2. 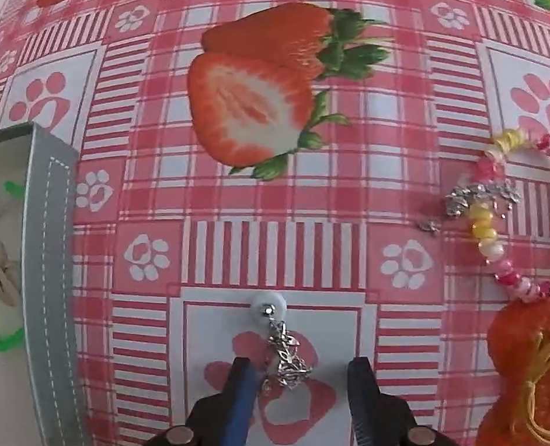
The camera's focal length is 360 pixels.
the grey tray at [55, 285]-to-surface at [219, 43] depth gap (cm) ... 2.7
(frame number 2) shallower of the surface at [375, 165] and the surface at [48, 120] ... surface at [375, 165]
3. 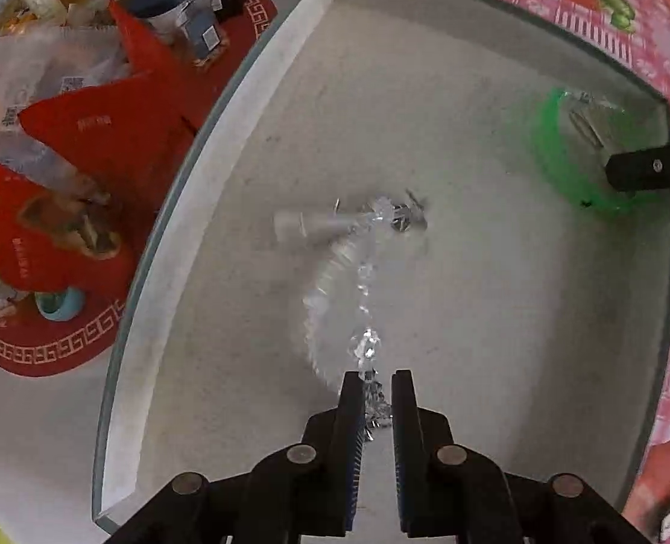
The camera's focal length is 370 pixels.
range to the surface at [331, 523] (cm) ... 6.2
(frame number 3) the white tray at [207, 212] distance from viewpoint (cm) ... 15.1
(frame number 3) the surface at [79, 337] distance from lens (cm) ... 38.4
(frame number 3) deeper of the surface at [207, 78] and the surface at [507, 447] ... surface at [207, 78]
